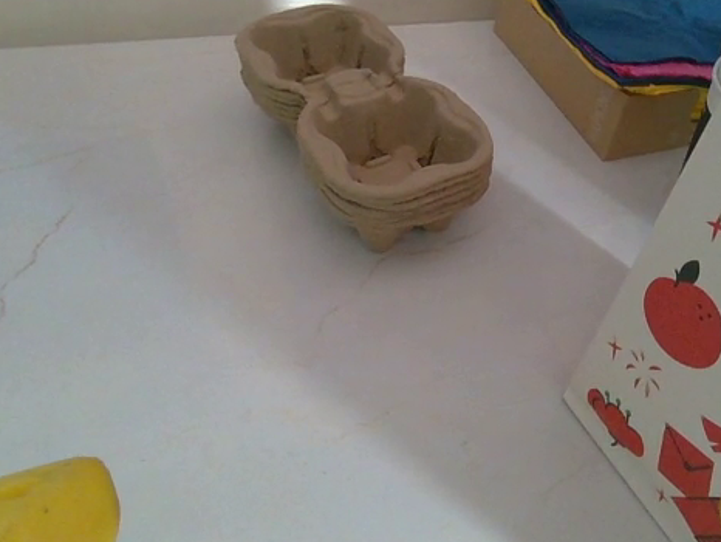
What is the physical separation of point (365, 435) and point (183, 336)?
4.65 inches

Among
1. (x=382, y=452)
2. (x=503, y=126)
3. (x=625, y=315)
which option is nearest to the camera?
(x=625, y=315)

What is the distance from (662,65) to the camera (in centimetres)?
40.6

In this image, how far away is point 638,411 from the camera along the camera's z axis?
0.837 feet

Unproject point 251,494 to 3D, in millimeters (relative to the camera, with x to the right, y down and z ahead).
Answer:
(-50, 104, 288)

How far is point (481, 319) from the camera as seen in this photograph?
35.2 cm

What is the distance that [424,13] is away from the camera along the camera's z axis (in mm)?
605

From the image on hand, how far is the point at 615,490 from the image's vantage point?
11.21 inches

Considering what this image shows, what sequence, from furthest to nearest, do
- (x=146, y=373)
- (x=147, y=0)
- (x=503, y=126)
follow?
(x=147, y=0)
(x=503, y=126)
(x=146, y=373)

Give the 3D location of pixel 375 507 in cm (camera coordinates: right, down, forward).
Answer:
(0.7, 10.9, 28.3)

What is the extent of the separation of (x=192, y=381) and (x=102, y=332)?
64 mm

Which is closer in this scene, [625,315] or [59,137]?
[625,315]

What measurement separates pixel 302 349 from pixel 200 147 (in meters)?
0.20

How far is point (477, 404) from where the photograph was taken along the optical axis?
1.036 feet

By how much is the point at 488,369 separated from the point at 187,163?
0.26m

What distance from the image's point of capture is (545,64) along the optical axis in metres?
0.49

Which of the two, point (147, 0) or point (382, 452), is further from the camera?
point (147, 0)

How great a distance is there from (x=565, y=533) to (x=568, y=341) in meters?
0.11

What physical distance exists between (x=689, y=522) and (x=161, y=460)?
0.24 meters

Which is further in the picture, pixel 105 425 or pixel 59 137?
pixel 59 137

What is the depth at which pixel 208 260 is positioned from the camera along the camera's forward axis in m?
0.38

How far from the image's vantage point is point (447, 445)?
11.88 inches

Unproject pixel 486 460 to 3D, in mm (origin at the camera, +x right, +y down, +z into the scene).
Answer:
(62, 93, 296)
